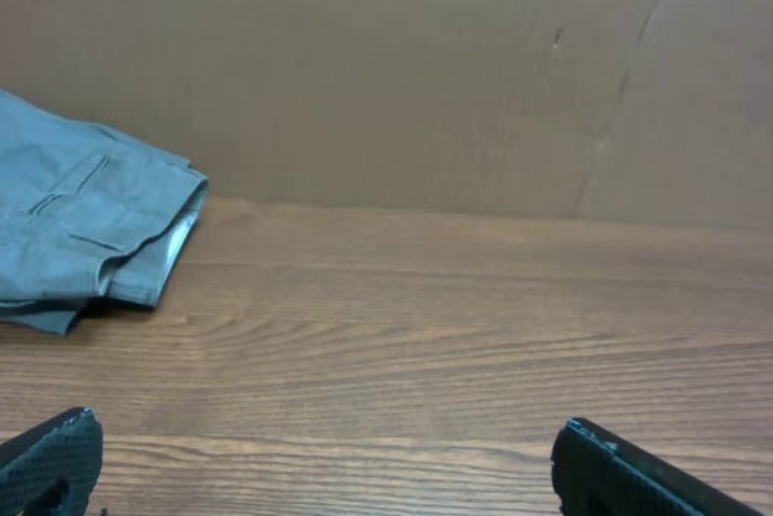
Lateral offset, tool tip to the grey shorts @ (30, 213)? Roughly is fine. left 25 cm
Along the gripper's forward direction, how far do the fingertips have left to the grey shorts? Roughly is fine. 30 cm
